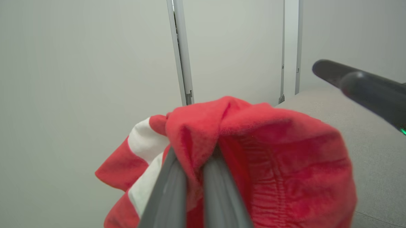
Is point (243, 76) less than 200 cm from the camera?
yep
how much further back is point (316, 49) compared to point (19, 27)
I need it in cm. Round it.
85 cm
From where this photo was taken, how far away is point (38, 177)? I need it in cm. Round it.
44 cm
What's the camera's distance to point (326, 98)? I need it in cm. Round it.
88 cm
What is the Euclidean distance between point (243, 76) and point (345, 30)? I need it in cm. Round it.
72 cm
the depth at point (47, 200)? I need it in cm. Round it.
47 cm
